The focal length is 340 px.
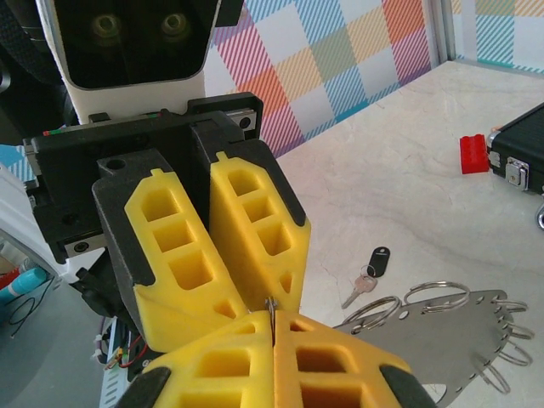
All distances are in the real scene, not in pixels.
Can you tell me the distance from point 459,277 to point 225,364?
0.368m

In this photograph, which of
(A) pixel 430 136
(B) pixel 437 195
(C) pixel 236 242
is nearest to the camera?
(C) pixel 236 242

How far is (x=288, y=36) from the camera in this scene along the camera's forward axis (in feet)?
2.198

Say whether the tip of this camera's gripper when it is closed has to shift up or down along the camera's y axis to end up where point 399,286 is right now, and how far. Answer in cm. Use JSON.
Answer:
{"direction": "down", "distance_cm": 5.9}

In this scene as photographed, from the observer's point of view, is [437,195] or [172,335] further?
[437,195]

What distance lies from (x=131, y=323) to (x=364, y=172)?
1.409ft

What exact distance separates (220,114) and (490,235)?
0.381 meters

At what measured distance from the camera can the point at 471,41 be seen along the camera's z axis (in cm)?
69.7

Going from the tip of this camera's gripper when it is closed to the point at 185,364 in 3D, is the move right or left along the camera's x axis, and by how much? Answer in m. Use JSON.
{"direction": "left", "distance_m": 0.018}

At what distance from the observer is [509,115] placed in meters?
0.519

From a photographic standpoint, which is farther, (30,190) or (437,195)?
(437,195)

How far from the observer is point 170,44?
104 millimetres

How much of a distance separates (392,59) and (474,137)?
36.0 centimetres

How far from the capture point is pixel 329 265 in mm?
456

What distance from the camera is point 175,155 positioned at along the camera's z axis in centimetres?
13.0

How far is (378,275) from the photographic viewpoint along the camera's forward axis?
40.8cm

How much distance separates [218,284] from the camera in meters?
0.097

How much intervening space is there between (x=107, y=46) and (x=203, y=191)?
5.8cm

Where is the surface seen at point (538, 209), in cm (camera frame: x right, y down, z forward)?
(31.0, 0.5, 37.9)

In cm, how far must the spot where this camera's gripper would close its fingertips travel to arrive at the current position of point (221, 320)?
1.5

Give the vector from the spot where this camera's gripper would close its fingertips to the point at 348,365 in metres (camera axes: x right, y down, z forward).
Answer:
(0.015, -0.003, -0.026)

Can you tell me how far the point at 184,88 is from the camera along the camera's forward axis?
0.136 meters

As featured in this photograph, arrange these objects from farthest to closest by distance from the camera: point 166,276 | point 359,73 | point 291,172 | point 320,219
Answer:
point 359,73
point 291,172
point 320,219
point 166,276

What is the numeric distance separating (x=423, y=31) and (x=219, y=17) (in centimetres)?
80.5

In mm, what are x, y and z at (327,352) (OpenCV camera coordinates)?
(13, 32, 72)

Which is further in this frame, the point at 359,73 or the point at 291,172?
the point at 359,73

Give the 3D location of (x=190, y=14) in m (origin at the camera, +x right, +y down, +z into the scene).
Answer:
(-0.023, -0.056, 0.098)
